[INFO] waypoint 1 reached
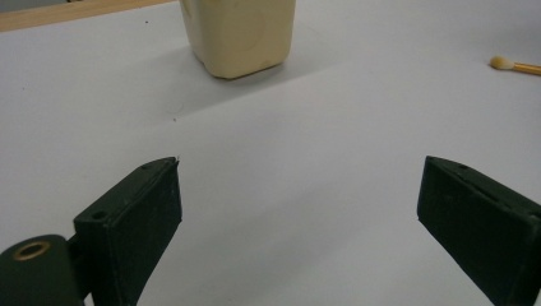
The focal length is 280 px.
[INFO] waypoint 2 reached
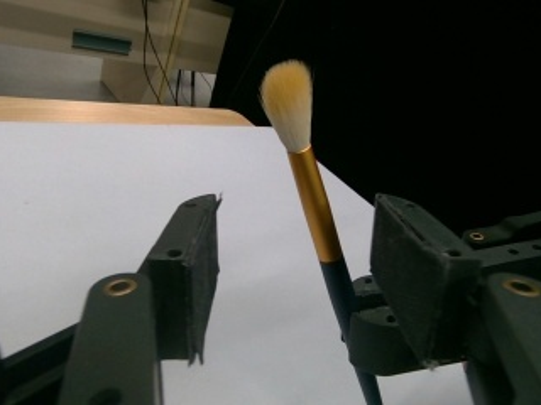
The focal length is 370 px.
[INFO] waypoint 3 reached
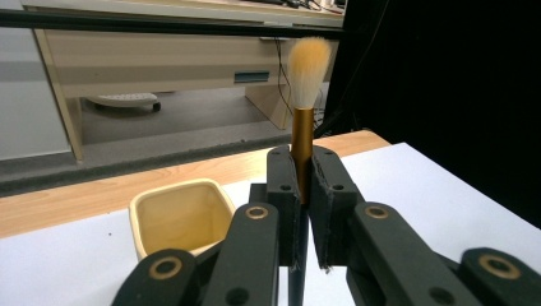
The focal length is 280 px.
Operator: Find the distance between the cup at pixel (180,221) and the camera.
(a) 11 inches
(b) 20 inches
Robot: (a) 11 inches
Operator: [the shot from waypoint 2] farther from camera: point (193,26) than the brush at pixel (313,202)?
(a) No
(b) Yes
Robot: (b) Yes
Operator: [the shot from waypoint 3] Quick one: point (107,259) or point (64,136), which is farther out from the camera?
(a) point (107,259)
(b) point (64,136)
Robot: (b) point (64,136)
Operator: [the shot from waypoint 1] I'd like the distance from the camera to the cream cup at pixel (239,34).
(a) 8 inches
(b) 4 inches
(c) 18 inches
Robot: (a) 8 inches
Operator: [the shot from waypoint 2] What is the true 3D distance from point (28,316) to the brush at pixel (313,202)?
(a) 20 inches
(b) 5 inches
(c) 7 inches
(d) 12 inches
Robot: (c) 7 inches
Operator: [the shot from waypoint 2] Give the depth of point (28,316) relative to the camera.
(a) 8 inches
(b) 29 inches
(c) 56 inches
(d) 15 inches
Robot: (a) 8 inches
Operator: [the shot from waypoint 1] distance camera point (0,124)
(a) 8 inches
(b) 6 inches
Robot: (a) 8 inches
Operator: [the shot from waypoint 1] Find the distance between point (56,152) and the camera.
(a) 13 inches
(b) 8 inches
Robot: (b) 8 inches
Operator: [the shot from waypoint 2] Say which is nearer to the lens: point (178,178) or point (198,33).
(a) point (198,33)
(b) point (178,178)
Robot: (b) point (178,178)
